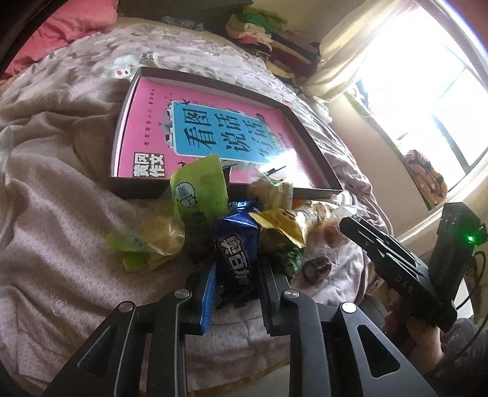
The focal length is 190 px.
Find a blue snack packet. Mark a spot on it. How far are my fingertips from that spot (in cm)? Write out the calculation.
Where the fingertips would meet: at (239, 258), depth ≈ 13.1 cm
Blue snack packet: at (236, 232), depth ≈ 9.9 cm
Forward = object depth − fingertip depth = 9.9 − 13.1 = -3.2 cm
Right of the fingertips ≈ -0.2 cm
Down from the fingertips ≈ -2.3 cm
Straight-line distance = √(forward² + right² + down²) = √((-3.2)² + (-0.2)² + (-2.3)²) = 3.9 cm
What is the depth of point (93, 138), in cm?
13.7
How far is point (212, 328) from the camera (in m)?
0.11
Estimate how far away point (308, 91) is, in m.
1.39
